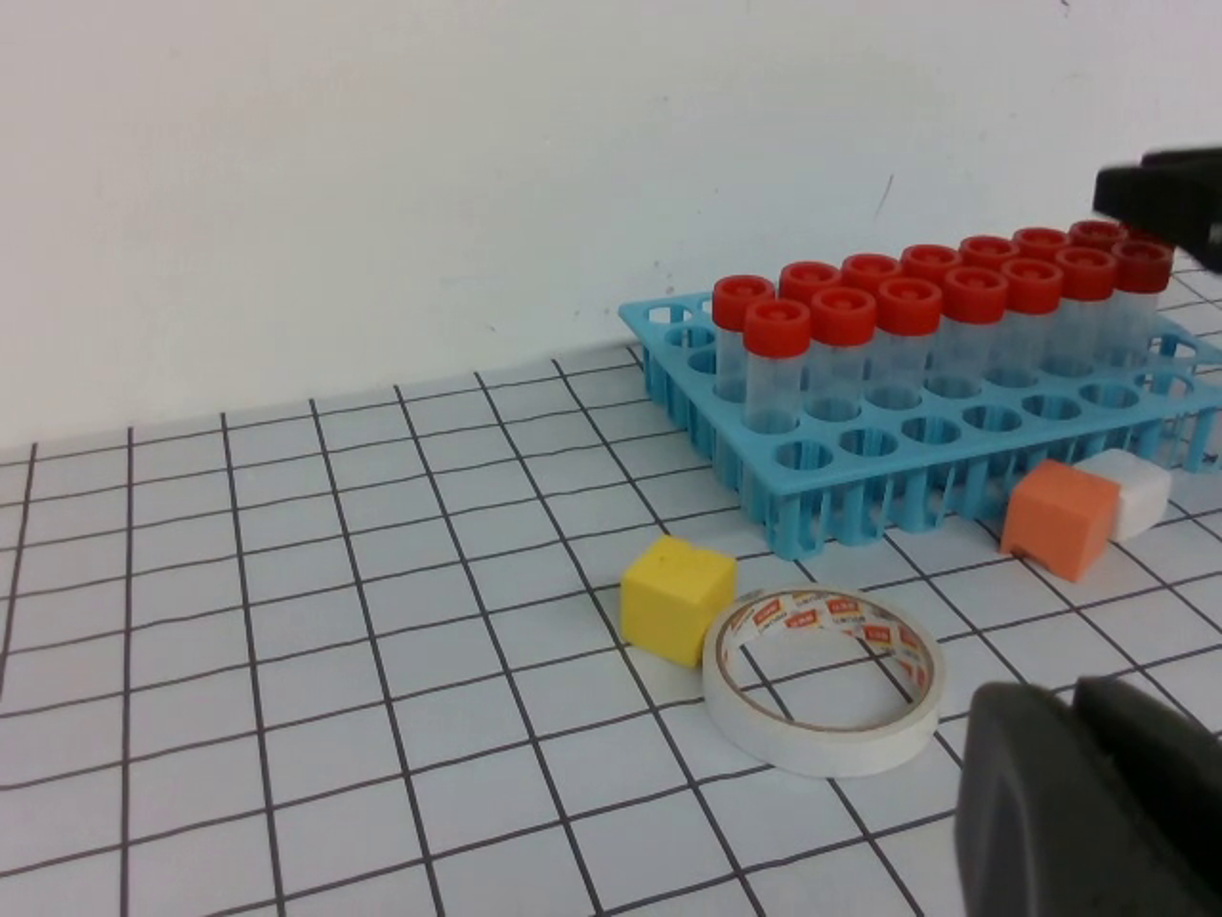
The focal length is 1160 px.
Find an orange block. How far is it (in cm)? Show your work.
Pixel: (1062, 511)
Opposite edges: (1011, 503), (1109, 537)
Span in pixels = √((1109 - 1011)² + (537 - 503)²) = 104 px
Physical span ≈ 4.6 cm
Depth = focal length · physical span / span in pixels = 1160 · 4.6 / 104 = 51.3 cm
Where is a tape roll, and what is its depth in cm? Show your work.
Pixel: (808, 749)
Opposite edges: (703, 664), (939, 700)
Span in pixels = √((939 - 703)² + (700 - 664)²) = 239 px
Physical span ≈ 8.8 cm
Depth = focal length · physical span / span in pixels = 1160 · 8.8 / 239 = 42.7 cm
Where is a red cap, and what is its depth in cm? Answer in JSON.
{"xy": [739, 291], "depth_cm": 53.9}
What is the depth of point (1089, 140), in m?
0.755
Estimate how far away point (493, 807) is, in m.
0.410
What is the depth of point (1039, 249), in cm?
56.6
